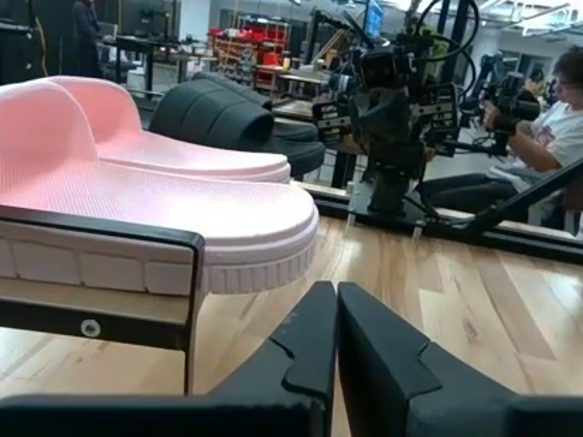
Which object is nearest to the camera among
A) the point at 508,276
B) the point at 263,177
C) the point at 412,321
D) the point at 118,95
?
the point at 263,177

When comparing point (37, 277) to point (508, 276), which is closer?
point (37, 277)

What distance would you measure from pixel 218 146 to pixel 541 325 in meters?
0.422

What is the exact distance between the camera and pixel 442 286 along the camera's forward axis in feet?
1.920

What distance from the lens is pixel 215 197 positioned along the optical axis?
0.212 meters

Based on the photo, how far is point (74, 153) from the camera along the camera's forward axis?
0.237 m

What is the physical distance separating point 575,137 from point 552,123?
5.38 inches

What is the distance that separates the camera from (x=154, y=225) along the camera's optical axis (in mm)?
176

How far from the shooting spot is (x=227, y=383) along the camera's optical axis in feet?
0.204

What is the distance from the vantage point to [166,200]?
203 mm

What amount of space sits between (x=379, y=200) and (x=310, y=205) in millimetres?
578

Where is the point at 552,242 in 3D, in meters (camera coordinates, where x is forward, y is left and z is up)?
(0.767, -0.445, -0.041)

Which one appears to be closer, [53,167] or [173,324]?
[173,324]

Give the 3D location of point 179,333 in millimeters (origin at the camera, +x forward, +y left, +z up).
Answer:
(171, 42, -43)

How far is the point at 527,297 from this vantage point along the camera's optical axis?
584mm

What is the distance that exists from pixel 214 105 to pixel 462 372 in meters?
0.320

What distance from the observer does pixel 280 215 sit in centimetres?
19.4

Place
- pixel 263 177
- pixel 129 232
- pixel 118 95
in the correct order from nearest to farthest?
pixel 129 232 < pixel 263 177 < pixel 118 95

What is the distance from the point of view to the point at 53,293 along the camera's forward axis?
171 mm

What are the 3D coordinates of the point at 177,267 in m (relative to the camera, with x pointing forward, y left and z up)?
(0.168, 0.042, -0.018)

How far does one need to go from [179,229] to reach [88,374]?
244 millimetres

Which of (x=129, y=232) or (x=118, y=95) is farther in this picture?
(x=118, y=95)

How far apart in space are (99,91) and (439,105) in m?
0.463
